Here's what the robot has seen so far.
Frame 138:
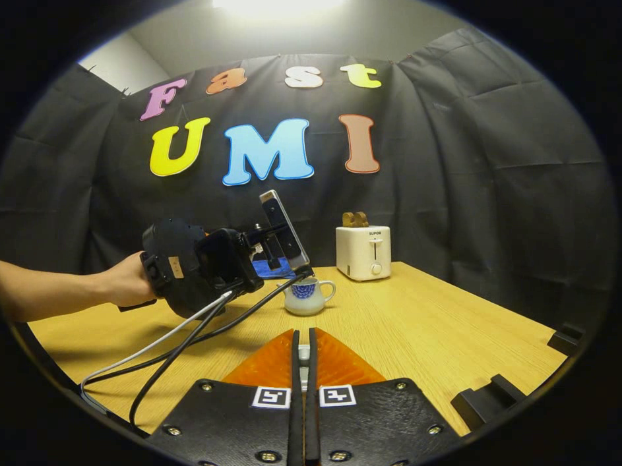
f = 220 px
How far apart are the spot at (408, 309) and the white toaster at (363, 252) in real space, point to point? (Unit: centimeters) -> About 23.0cm
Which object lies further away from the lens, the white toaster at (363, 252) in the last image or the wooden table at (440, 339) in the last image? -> The white toaster
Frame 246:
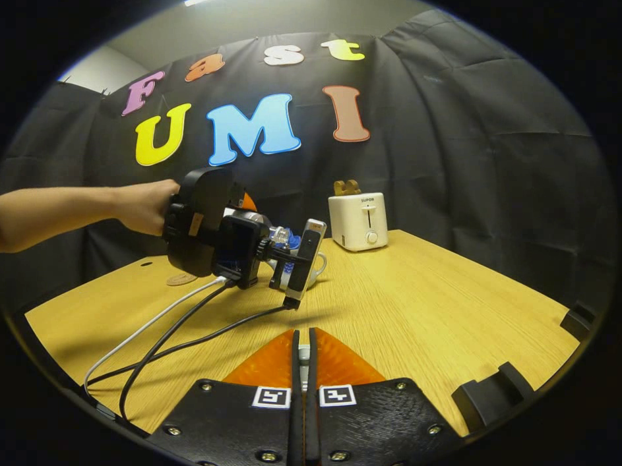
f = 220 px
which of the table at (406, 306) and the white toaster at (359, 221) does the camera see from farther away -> The white toaster
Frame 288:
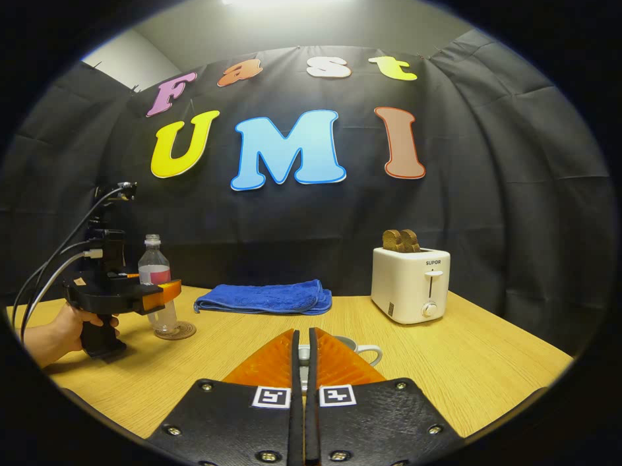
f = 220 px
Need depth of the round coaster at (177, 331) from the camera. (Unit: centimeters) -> About 30.9cm
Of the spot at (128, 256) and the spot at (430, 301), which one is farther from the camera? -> The spot at (128, 256)
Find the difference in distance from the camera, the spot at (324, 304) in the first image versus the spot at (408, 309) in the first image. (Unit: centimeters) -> About 6.6cm
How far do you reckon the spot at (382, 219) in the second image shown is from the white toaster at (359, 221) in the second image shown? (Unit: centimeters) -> About 6.5cm
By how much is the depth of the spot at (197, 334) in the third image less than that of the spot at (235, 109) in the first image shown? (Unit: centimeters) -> 42.2cm
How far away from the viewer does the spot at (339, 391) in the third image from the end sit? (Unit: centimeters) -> About 6.1cm
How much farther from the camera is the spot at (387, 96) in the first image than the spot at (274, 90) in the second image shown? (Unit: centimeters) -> 13.6cm
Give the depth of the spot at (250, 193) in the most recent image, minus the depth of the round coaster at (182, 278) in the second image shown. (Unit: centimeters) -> 13.3cm
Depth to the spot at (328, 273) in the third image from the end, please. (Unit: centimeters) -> About 67.0cm
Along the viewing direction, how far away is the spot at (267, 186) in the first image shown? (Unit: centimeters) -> About 75.2cm
